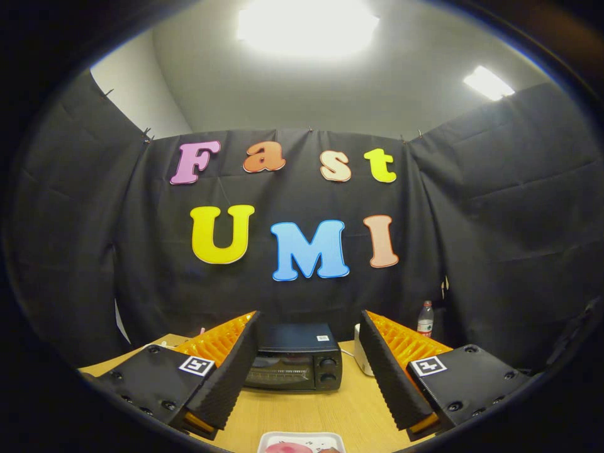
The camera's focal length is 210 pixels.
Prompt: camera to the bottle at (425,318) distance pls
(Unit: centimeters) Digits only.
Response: 56.8

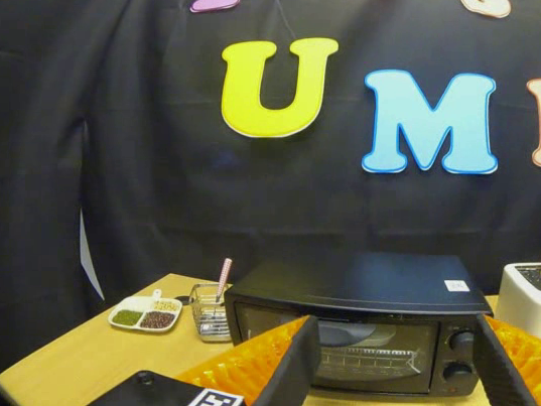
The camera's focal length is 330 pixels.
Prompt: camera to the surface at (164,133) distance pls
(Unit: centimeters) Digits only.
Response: 95.3

